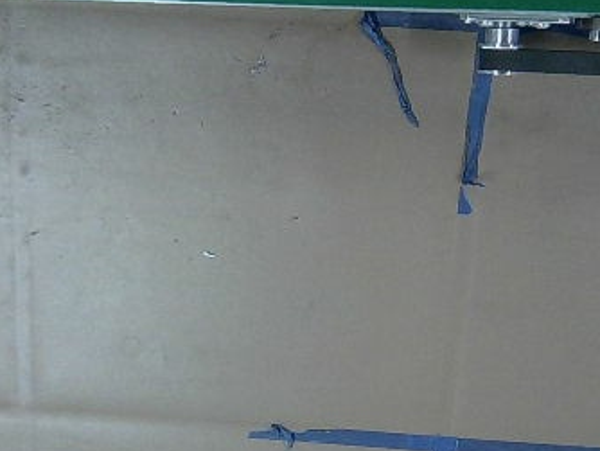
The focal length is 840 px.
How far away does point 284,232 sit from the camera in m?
0.462

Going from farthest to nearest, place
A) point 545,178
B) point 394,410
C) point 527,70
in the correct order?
1. point 394,410
2. point 545,178
3. point 527,70

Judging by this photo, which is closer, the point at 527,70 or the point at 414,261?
the point at 527,70

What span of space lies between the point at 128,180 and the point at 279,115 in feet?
0.298

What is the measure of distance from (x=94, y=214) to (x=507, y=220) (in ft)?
0.746

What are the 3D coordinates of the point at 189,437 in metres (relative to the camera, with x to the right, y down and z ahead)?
(-0.065, 0.125, 0.494)

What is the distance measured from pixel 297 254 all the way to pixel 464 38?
0.478 feet

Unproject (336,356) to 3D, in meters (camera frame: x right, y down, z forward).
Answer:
(0.021, 0.075, 0.476)

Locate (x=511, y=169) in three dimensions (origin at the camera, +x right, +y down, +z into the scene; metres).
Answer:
(0.113, -0.030, 0.446)

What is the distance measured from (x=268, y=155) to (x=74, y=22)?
0.123m

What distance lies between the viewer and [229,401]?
487mm

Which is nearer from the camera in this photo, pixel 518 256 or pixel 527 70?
pixel 527 70

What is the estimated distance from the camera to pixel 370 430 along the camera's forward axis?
0.485 metres

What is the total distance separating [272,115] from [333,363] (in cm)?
14.5

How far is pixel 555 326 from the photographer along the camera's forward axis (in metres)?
0.463

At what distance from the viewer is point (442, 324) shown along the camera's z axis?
1.534 ft

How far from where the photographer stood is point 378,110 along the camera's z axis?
0.443 meters

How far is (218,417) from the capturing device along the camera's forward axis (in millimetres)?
489

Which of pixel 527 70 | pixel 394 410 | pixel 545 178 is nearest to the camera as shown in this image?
pixel 527 70

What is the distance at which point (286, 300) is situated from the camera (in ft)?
1.545

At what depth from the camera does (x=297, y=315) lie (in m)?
0.472

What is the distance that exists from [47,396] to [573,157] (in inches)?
12.93

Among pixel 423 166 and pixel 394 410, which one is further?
pixel 394 410
